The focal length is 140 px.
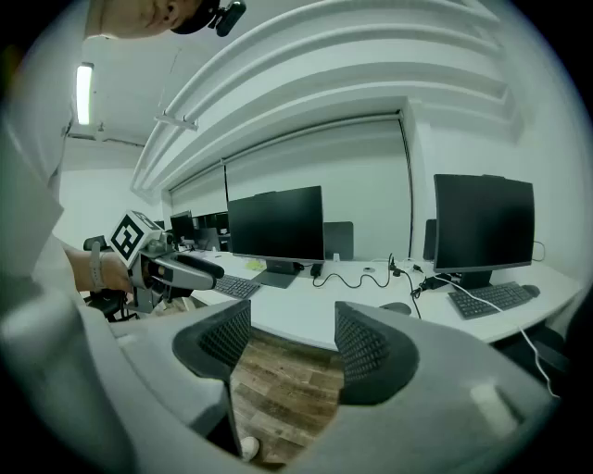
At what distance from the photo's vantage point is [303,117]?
85.2cm

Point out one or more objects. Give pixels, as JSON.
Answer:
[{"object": "white ceiling", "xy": [325, 65]}, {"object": "strip light", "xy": [84, 93]}]

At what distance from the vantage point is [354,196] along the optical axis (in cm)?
97.6

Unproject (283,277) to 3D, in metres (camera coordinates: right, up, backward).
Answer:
(-0.057, -0.220, -0.710)

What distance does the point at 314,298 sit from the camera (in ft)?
1.724

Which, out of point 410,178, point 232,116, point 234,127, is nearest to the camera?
point 410,178

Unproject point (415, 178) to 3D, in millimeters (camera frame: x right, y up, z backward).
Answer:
(812, 382, -724)

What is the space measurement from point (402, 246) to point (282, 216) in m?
0.933

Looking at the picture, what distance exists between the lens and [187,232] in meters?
1.321

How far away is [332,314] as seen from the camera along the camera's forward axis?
0.426 meters

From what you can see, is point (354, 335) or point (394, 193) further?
point (394, 193)

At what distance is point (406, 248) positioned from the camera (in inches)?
35.10

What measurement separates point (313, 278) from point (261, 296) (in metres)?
0.273

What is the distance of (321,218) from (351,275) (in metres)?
0.344

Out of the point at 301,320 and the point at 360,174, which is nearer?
the point at 301,320

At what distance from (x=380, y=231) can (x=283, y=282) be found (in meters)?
0.797

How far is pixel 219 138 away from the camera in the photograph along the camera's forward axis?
45.00 inches

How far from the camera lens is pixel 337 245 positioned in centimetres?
83.4
